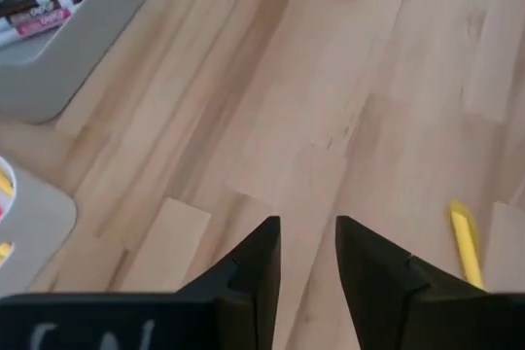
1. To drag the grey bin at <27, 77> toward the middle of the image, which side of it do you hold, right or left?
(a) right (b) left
(a)
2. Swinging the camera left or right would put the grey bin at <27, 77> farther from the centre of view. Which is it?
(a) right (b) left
(a)
